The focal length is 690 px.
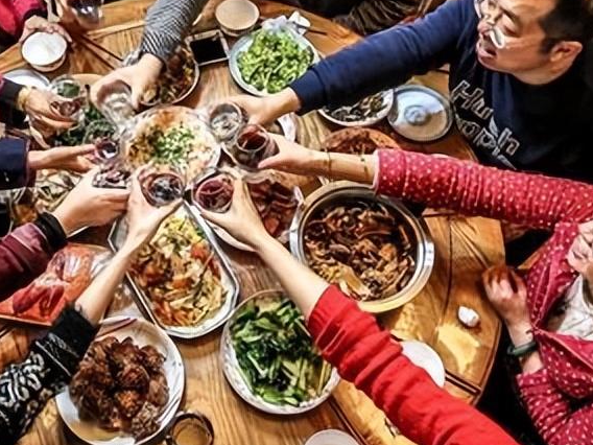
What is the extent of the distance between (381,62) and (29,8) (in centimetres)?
133

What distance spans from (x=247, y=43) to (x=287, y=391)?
1048 millimetres

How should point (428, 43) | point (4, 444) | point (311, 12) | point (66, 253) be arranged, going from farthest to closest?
point (311, 12), point (428, 43), point (66, 253), point (4, 444)

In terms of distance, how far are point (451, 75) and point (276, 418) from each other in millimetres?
1145

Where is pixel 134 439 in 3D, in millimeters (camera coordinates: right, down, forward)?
(-342, 451, 1448)

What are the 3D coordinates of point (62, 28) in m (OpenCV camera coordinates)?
(-0.75, -0.62, 2.09)

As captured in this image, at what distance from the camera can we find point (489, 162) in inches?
82.9

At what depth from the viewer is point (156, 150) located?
70.2 inches

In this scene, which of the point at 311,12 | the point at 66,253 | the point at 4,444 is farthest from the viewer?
the point at 311,12

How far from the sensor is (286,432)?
152 centimetres

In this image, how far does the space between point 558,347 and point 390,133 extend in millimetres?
680

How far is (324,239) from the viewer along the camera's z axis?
1.75m

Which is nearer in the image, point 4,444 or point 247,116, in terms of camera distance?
point 4,444

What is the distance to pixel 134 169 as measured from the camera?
5.72ft

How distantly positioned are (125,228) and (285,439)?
0.61 m

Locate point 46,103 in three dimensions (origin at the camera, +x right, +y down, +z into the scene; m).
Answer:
(-0.69, -0.33, 1.82)

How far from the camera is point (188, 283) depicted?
1.64 metres

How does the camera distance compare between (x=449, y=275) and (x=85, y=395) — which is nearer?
(x=85, y=395)

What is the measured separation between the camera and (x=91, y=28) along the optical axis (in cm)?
211

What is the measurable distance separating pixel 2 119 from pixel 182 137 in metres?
0.55

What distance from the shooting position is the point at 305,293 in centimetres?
153

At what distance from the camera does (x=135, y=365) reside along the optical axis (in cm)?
150

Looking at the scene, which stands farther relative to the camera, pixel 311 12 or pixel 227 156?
pixel 311 12
